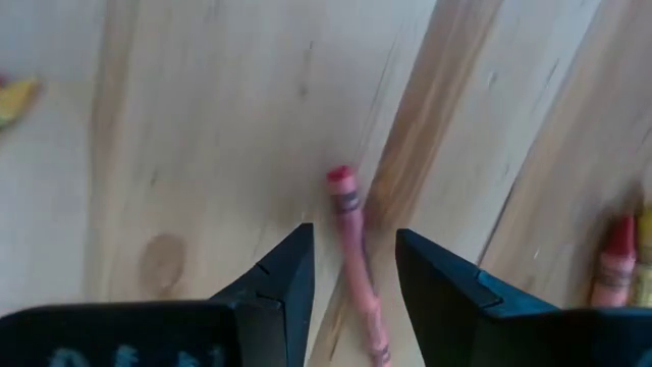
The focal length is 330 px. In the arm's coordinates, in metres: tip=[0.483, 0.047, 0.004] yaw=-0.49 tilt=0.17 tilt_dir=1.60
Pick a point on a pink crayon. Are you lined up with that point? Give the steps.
Pink crayon: at (342, 185)
Spot straight below the gripper: (363, 233)
Gap right in the image ≈ -0.007 m
Gap up in the image ≈ 0.018 m
Image right, in the arm's axes = (cos(yaw), sin(yaw)) = (cos(-0.49), sin(-0.49)) = (0.882, -0.471)
Image up, in the arm's axes = (-sin(yaw), cos(yaw)) = (0.471, 0.882)
Move = gap right × image right + gap up × image up = -0.007 × (0.882, -0.471) + 0.018 × (0.471, 0.882) = (0.002, 0.019) m
New position = tip + move = (0.483, 0.047) + (0.002, 0.019) = (0.485, 0.066) m
Distance to move = √(0.002² + 0.019²) = 0.019 m
Lined up (within 0.02 m)? 0.019 < 0.02, so yes
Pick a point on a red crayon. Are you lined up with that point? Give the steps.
Red crayon: at (616, 261)
Spot straight below the gripper: (363, 233)
Gap right in the image ≈ 0.084 m
Gap up in the image ≈ -0.006 m
Image right, in the arm's axes = (cos(yaw), sin(yaw)) = (cos(-0.49), sin(-0.49)) = (0.882, -0.471)
Image up, in the arm's axes = (-sin(yaw), cos(yaw)) = (0.471, 0.882)
Move = gap right × image right + gap up × image up = 0.084 × (0.882, -0.471) + (-0.006) × (0.471, 0.882) = (0.071, -0.045) m
New position = tip + move = (0.483, 0.047) + (0.071, -0.045) = (0.554, 0.002) m
Distance to move = √(0.071² + (-0.045)²) = 0.084 m
Lined up (within 0.02 m)? 0.084 ≥ 0.02, so no
